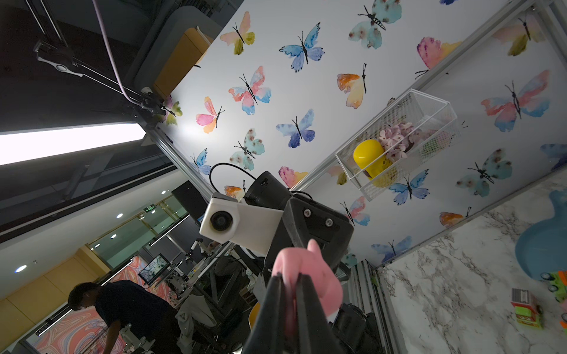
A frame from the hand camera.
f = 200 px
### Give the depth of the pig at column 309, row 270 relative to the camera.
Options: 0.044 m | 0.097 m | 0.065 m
0.097 m

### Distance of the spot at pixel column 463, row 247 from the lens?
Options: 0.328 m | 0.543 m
0.543 m

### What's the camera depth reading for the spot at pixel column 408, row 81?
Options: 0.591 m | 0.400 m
0.591 m

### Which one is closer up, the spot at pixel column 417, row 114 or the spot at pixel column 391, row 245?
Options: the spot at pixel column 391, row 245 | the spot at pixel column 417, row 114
the spot at pixel column 417, row 114

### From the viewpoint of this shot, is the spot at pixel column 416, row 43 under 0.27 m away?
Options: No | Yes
No

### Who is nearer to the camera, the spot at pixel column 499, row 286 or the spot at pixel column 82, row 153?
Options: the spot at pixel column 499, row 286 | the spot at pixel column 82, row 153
the spot at pixel column 499, row 286

